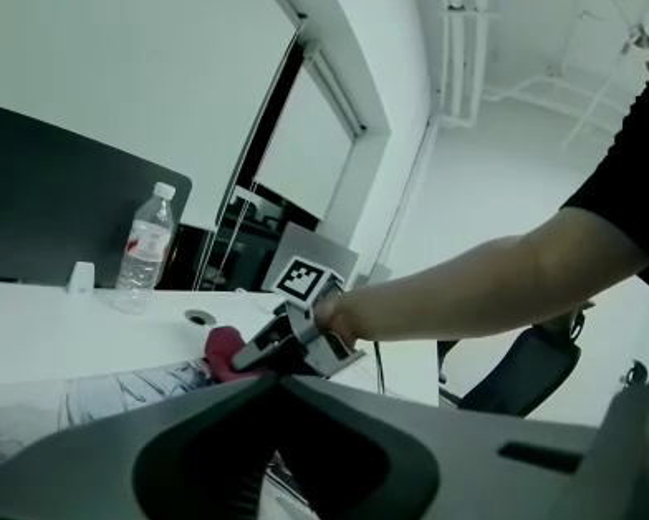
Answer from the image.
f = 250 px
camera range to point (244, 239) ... 0.98 m
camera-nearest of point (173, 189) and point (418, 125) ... point (173, 189)
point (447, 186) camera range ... 2.55 m
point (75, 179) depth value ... 0.25 m
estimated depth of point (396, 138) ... 1.62 m
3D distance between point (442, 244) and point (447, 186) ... 0.62 m
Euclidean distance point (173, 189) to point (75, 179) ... 0.15 m
